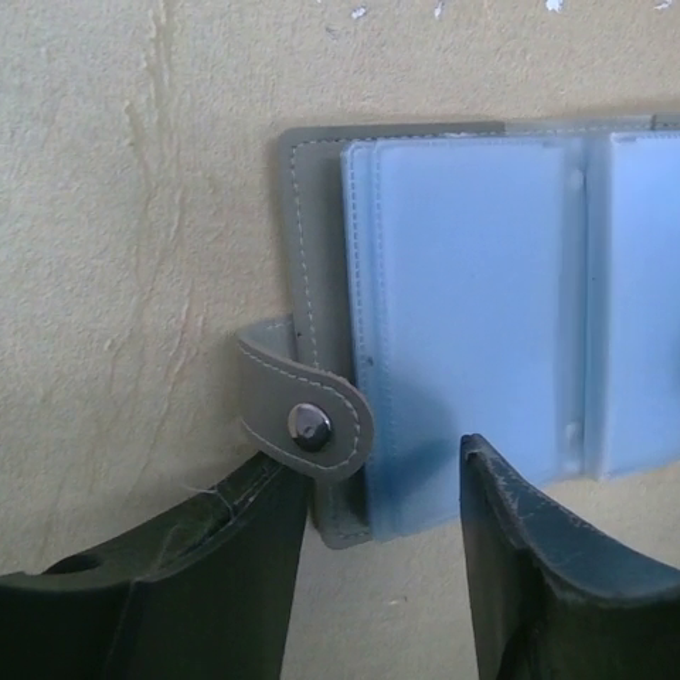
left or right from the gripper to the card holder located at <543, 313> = Right.
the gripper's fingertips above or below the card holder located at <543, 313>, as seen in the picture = Below.
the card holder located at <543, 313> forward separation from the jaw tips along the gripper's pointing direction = 1.3 inches.
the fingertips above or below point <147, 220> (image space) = Below.
